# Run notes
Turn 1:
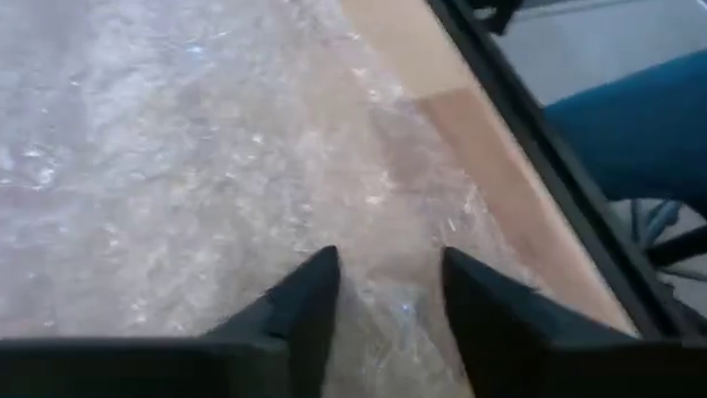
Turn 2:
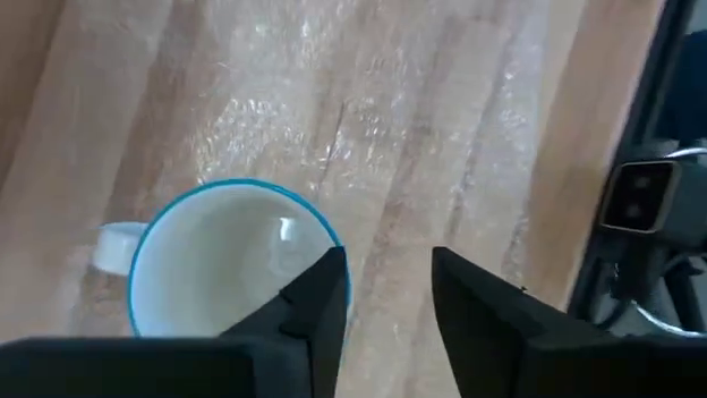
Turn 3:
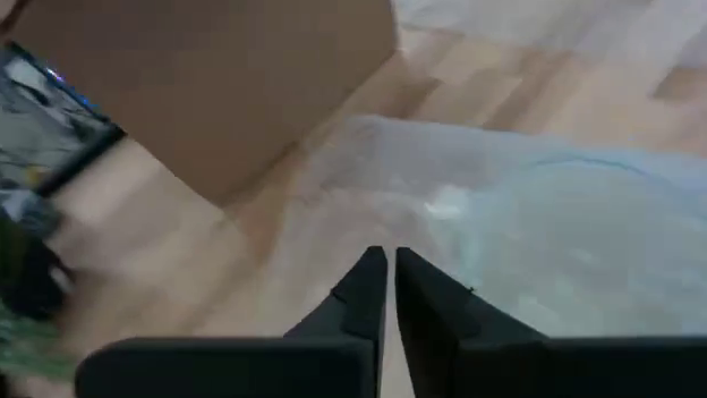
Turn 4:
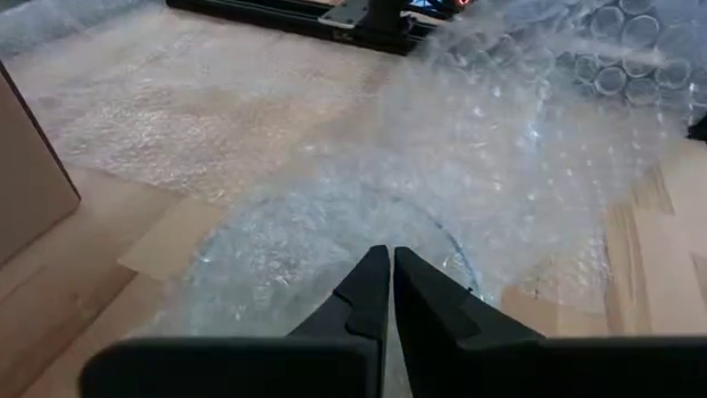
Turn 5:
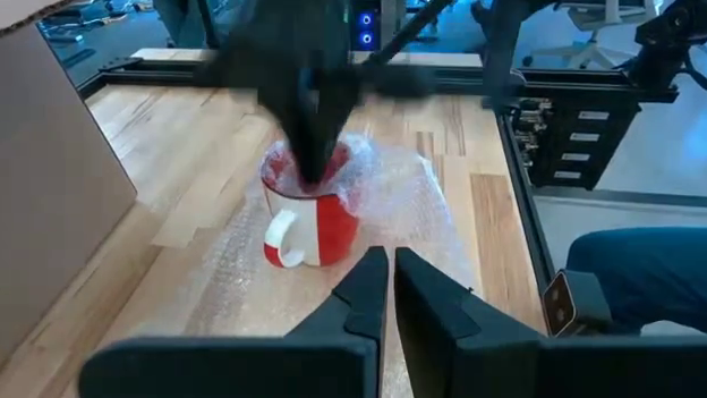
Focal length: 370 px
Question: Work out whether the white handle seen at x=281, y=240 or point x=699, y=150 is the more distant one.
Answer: Farther: point x=699, y=150

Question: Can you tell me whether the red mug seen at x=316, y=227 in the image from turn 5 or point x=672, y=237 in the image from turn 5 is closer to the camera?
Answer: The red mug seen at x=316, y=227 in the image from turn 5 is in front.

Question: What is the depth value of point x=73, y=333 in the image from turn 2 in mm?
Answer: I'd estimate 248 millimeters.

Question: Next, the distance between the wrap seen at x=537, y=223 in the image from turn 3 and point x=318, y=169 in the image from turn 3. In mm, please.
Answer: 192 millimeters

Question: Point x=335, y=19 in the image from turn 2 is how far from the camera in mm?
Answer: Somewhere near 250 millimeters.

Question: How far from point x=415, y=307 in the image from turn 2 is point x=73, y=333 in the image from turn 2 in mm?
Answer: Around 233 millimeters, point to point.

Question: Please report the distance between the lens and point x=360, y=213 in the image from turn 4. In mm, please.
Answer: 263 millimeters.

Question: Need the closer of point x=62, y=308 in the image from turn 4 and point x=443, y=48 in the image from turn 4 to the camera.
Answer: Point x=62, y=308 in the image from turn 4 is closer.

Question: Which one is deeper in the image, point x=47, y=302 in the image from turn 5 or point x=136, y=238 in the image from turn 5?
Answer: Point x=136, y=238 in the image from turn 5, I'd say.

